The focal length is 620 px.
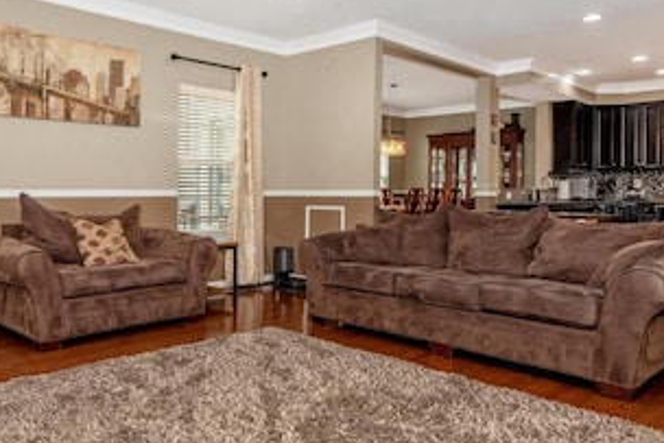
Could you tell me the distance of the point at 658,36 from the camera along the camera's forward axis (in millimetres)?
6793

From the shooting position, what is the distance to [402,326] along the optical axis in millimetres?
4247

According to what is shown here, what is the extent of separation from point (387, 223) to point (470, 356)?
123cm

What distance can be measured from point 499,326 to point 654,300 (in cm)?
80

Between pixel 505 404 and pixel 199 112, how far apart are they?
12.9ft

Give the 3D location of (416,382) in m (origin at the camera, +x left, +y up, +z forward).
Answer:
(-0.40, -0.82, 3.39)

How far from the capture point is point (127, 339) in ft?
13.4

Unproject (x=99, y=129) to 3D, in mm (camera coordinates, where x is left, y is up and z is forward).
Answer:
(1987, 781, 4973)

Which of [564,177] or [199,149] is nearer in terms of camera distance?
[199,149]

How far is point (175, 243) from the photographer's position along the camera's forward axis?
15.6ft

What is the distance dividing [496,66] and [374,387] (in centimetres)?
573

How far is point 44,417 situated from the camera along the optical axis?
2.61 metres

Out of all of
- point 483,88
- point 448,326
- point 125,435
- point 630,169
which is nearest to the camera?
point 125,435

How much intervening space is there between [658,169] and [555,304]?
24.0ft

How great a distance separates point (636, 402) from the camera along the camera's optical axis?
341 centimetres

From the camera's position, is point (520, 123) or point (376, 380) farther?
point (520, 123)

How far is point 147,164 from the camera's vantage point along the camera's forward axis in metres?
5.40

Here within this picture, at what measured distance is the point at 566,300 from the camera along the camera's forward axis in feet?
11.8

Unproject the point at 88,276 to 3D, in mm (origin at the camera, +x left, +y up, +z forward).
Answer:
(1608, -358, 3900)

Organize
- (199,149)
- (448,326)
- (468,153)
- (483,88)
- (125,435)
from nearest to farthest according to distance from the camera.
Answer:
(125,435)
(448,326)
(199,149)
(483,88)
(468,153)

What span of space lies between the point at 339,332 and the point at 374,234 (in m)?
0.80

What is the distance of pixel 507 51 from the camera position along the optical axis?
288 inches

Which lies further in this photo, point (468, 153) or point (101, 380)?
point (468, 153)
